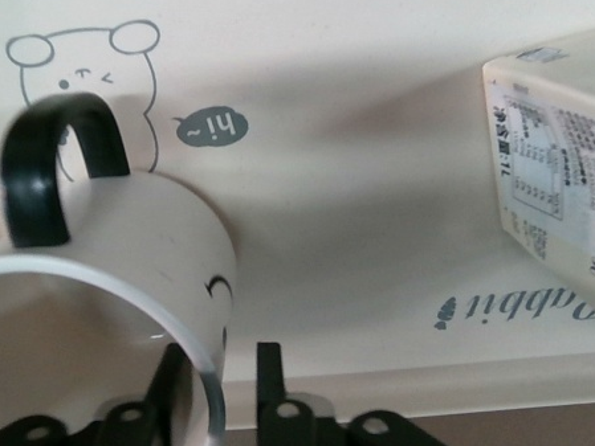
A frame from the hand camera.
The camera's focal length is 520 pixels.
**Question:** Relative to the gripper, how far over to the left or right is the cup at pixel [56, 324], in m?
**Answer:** left by 0.072 meters

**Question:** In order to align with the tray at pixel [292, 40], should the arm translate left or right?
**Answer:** right

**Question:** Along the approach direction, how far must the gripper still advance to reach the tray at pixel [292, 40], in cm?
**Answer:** 3.6 centimeters

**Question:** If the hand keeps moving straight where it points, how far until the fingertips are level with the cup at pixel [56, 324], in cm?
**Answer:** 4.7 centimeters

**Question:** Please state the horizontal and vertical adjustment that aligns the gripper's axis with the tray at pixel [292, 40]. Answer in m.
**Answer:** right by 0.024 meters; up by 0.111 meters

